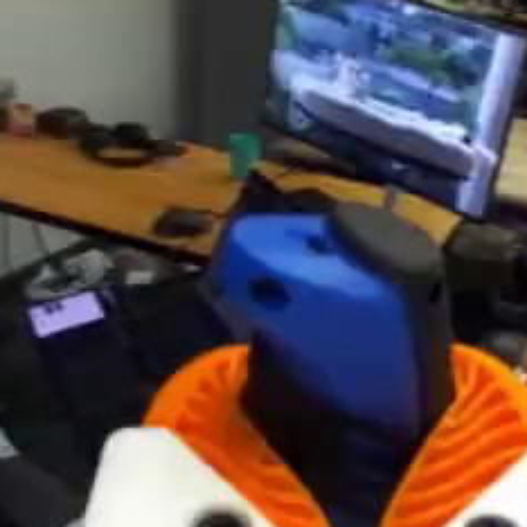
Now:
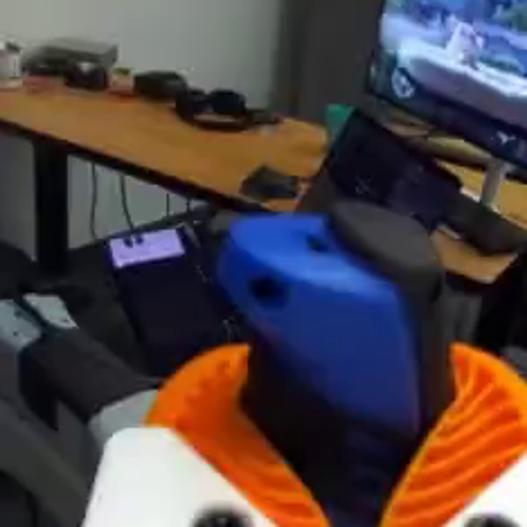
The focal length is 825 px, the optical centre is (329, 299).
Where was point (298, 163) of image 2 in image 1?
[207, 195]
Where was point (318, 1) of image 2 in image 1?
[213, 15]
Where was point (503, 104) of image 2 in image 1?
[392, 135]
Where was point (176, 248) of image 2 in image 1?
[95, 313]
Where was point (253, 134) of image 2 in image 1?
[159, 166]
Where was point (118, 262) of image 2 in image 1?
[40, 330]
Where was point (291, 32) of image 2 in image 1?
[189, 45]
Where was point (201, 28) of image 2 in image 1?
[98, 50]
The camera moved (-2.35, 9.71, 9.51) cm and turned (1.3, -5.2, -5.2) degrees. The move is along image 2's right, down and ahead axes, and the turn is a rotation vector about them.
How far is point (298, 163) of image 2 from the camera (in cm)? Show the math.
In image 1: (207, 195)
Lens distortion: small
With the camera's turn undone = (207, 195) rotated by (-1.3, 5.2, 5.2) degrees = (292, 208)
Parallax in y = 208 − 163 = 45 px
Pixels from centre = 208 − 299 = -91 px
Depth = (focal length × move down − pixels from centre × move ahead) / parallax = (825 × 9.71 − (-91) × 9.51) / 45 = (8010.75 − (-865.41)) / 45 = 8876.16 / 45 = 197.2 cm
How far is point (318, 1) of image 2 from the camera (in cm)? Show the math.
In image 1: (213, 15)
Lens distortion: small
With the camera's turn undone = (213, 15) rotated by (-1.3, 5.2, 5.2) degrees = (314, 32)
Parallax in y = 32 − 1 = 31 px
Pixels from centre = 32 − 299 = -267 px
Depth = (focal length × move down − pixels from centre × move ahead) / parallax = (825 × 9.71 − (-267) × 9.51) / 31 = (8010.75 − (-2539.17)) / 31 = 10549.92 / 31 = 340.3 cm
